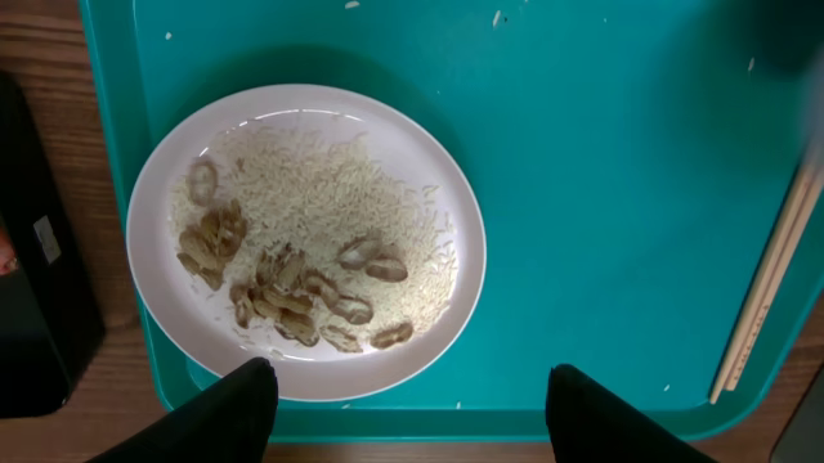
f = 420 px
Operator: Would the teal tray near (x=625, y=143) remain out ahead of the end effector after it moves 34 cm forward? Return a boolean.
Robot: false
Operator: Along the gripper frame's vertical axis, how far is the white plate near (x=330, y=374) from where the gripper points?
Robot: 124 mm down
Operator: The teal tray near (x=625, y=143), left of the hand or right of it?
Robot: right
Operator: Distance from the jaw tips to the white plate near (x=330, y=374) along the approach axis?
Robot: 126 mm
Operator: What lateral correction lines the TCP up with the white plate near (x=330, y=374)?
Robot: 52 mm left
